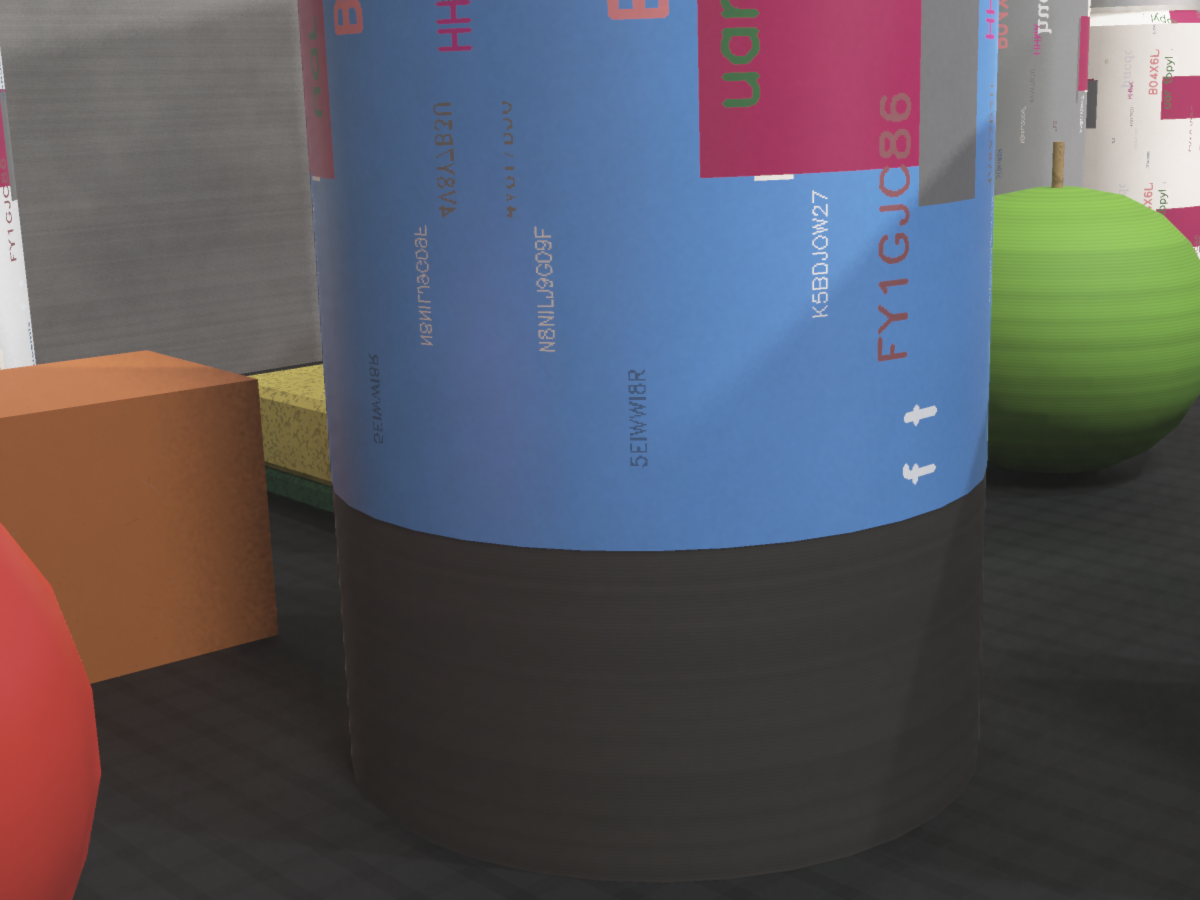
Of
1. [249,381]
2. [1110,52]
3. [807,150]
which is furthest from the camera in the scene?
[1110,52]

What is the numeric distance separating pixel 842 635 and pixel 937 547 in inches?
0.69

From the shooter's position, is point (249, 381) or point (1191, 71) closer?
point (249, 381)

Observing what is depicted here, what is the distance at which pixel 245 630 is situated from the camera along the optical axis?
0.872 feet

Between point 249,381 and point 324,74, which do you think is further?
point 249,381

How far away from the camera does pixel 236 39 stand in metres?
0.629

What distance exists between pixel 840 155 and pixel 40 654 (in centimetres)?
9.4

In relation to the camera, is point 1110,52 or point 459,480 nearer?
point 459,480

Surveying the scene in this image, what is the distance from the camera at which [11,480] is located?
0.237 metres

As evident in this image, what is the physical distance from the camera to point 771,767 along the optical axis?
18.0 cm

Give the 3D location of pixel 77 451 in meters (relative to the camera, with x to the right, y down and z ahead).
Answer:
(-0.081, 0.000, 0.242)

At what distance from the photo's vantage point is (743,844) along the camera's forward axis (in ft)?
0.596

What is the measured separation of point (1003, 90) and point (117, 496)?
273 millimetres

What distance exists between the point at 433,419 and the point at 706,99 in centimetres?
4.7

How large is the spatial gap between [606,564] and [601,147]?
0.149 ft

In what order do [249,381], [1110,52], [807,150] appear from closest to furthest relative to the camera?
1. [807,150]
2. [249,381]
3. [1110,52]

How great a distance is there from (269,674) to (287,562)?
63 millimetres

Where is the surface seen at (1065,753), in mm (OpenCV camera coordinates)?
(63, 41, 213)

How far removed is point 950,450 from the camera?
18.7 centimetres

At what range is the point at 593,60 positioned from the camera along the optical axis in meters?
0.162

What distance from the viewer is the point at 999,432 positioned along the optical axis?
34.3cm

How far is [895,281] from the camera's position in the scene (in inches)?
6.87

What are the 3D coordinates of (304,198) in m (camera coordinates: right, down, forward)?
(-0.124, -0.106, 0.661)
